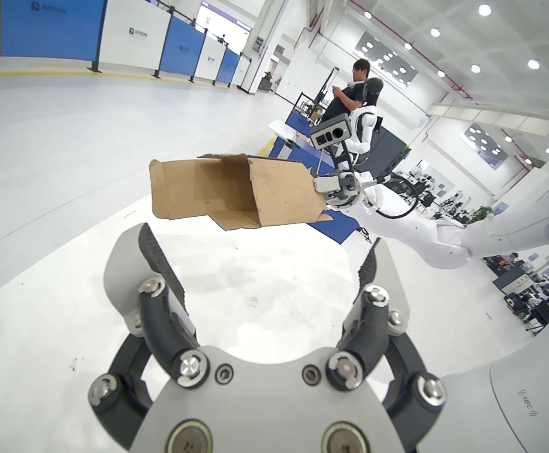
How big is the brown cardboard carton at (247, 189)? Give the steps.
Real size ≈ 19.3 cm
Opposite edges: (152, 196), (313, 185)
Apparent size = √((313 - 152)² + (196 - 185)²) = 161 px
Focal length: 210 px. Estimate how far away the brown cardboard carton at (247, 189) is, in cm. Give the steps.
Distance from the camera = focal length · real size / apparent size = 210 · 19.3 / 161 = 25.2 cm
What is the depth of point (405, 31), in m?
5.105
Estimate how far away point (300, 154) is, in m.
1.118
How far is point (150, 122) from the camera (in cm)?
231.6
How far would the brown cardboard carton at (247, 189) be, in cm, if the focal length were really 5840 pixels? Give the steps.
Distance from the camera = focal length · real size / apparent size = 5840 · 19.3 / 161 = 700.1 cm
